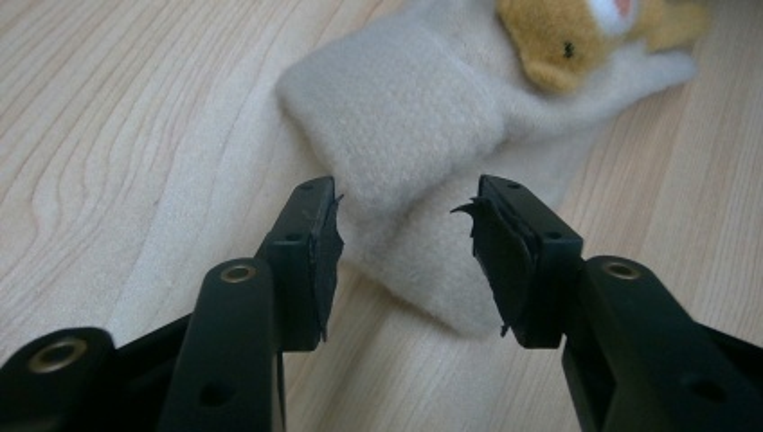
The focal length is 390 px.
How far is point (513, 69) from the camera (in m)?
0.15
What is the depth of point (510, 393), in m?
0.14
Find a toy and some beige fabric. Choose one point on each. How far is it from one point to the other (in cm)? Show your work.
Toy: pixel (567, 31), depth ≈ 14.8 cm
Beige fabric: pixel (414, 105), depth ≈ 14.0 cm
Difference in the image plane ≈ 6.6 cm
Depth difference = 14.8 − 14.0 = 0.8 cm
Straight-line distance = √(difference in the image plane² + depth difference²) = √(6.6² + 0.8²) = 6.6 cm
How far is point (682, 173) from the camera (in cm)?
17.3
